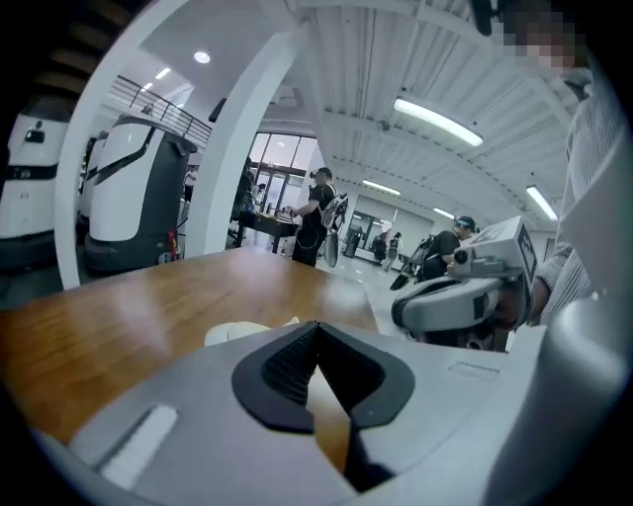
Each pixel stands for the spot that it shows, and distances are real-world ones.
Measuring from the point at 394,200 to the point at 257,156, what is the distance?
427.0 centimetres

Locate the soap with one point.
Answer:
[242, 333]

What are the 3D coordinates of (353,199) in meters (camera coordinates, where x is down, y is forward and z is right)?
(-1.501, 4.046, 1.089)

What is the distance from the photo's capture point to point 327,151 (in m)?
3.445

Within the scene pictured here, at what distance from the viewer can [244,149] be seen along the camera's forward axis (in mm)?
933

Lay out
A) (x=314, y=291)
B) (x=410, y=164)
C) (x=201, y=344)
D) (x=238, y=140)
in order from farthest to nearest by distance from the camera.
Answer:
(x=410, y=164) > (x=238, y=140) > (x=314, y=291) > (x=201, y=344)

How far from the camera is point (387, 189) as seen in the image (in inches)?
149.81

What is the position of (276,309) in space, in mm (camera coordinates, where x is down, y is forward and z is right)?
(138, 335, -92)

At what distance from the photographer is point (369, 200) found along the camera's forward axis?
13.104ft

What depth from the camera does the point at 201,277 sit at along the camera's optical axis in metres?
0.357

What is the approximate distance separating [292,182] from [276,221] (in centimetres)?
315.1

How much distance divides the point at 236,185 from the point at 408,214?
4.450m

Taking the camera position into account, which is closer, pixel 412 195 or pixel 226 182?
pixel 226 182

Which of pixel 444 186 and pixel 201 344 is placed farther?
pixel 444 186

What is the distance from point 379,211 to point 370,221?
15.42 inches

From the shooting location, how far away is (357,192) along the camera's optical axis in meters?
4.000

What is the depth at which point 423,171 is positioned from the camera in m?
2.860

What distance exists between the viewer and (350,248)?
420.4cm
